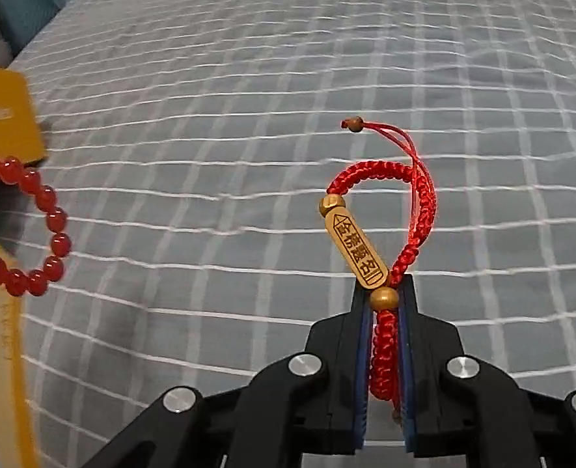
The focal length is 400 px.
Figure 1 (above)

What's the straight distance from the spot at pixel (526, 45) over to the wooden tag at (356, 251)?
0.441 metres
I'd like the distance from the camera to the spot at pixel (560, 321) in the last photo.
0.206 metres
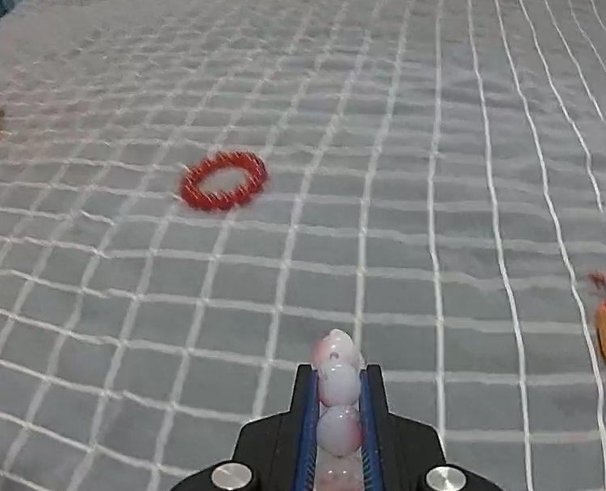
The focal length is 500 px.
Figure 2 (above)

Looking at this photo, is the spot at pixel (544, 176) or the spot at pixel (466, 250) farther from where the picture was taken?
the spot at pixel (544, 176)
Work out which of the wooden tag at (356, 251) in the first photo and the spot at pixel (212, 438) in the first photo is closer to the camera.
the spot at pixel (212, 438) in the first photo
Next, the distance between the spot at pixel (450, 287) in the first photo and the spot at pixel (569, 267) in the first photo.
0.087 metres
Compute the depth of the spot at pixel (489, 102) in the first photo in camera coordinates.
0.337 metres
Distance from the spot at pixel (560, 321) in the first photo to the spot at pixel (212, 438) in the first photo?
0.228 metres
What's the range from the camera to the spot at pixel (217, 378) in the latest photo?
0.275 metres
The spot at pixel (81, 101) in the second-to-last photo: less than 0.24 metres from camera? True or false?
false
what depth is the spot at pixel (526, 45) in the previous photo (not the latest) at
0.383 metres
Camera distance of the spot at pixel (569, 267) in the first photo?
0.221 metres
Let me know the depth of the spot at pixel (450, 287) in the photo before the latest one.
0.240 metres
